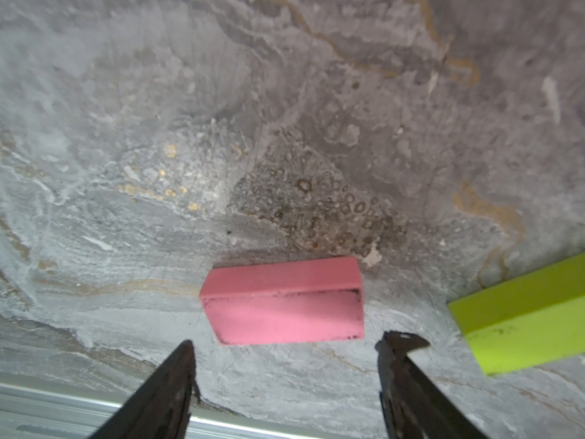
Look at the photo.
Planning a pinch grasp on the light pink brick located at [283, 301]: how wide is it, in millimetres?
30 mm wide.
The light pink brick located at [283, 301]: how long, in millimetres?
Approximately 57 mm.
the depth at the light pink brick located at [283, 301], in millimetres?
88 mm.
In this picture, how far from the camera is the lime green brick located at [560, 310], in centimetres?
The lime green brick located at [560, 310] sits about 8.1 cm away.
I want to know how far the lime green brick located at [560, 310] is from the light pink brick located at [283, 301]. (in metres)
0.091 m or so.
